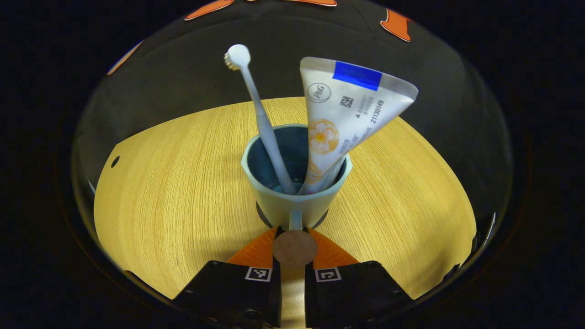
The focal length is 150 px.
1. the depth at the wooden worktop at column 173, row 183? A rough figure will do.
Approximately 0.26 m.
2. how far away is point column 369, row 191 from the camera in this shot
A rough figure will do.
About 0.25 m from the camera.
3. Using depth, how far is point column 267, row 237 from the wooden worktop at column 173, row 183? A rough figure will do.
Just about 0.29 m.
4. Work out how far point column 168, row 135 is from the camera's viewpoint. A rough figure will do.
Around 0.36 m.
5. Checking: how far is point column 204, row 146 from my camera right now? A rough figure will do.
I'd say 0.33 m.
